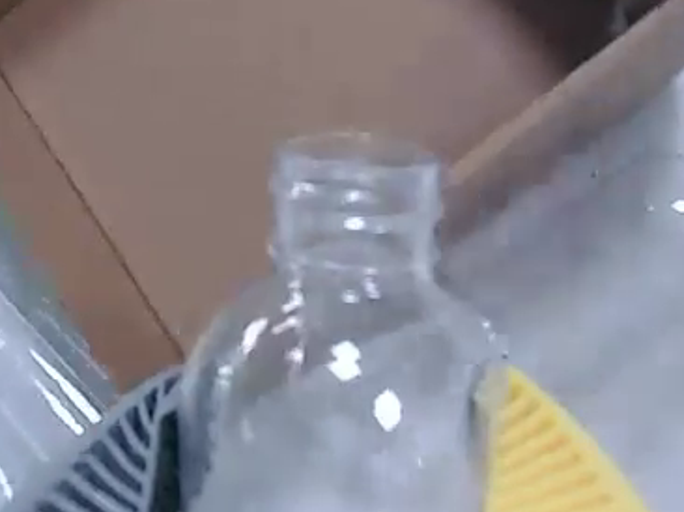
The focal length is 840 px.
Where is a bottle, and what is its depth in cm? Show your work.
Pixel: (333, 413)
Edge pixels: (180, 412), (488, 412)
Apparent size = 488 - 180 = 308 px
Actual size ≈ 4.0 cm
Distance = focal length × actual size / apparent size = 840 × 4.0 / 308 = 10.9 cm
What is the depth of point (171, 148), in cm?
26.2
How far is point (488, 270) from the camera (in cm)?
22.7
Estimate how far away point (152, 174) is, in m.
0.262
